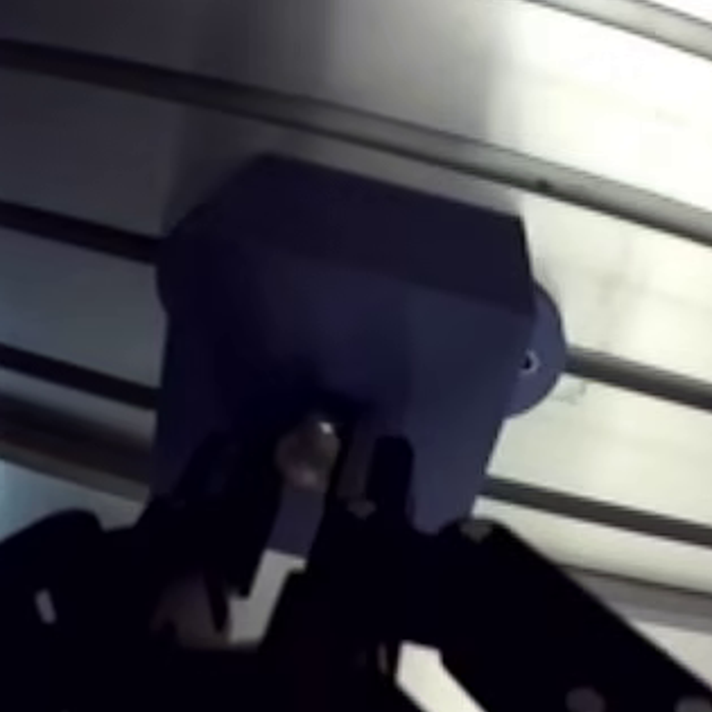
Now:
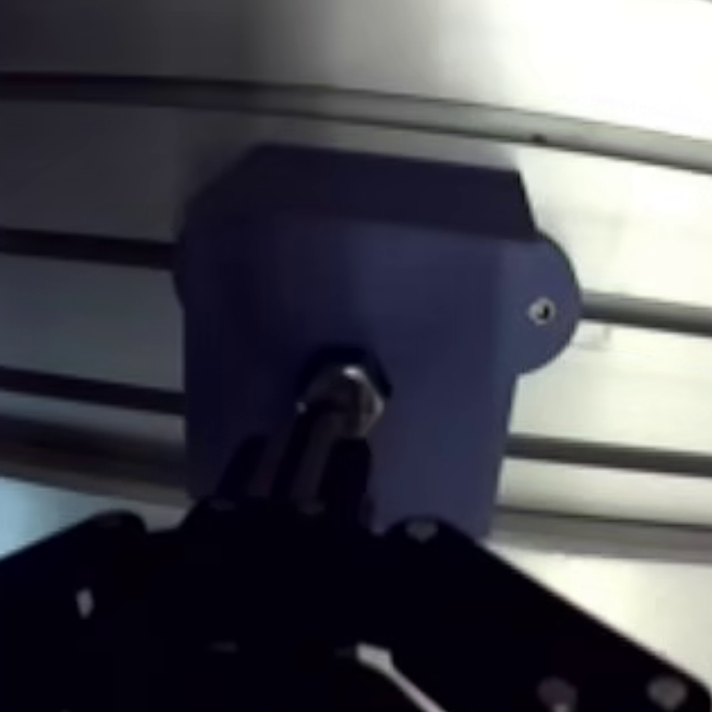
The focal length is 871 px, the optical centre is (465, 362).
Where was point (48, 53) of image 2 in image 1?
[53, 26]
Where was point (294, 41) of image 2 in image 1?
[307, 53]
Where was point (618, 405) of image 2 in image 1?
[582, 458]
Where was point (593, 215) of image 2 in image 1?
[587, 271]
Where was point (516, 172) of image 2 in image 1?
[519, 220]
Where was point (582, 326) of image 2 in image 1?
[562, 379]
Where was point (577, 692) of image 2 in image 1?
on the gripper
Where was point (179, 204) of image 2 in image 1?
[168, 201]
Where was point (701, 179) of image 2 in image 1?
[700, 250]
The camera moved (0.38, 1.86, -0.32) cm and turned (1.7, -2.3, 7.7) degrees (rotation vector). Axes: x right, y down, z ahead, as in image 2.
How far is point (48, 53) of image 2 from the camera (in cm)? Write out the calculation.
Match in image 1: (53, 26)
Lens distortion: too large to triangulate
Estimated depth ≈ 22.3 cm
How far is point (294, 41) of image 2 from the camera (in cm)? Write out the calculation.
Match in image 1: (307, 53)
Lens distortion: too large to triangulate
Estimated depth ≈ 22.4 cm
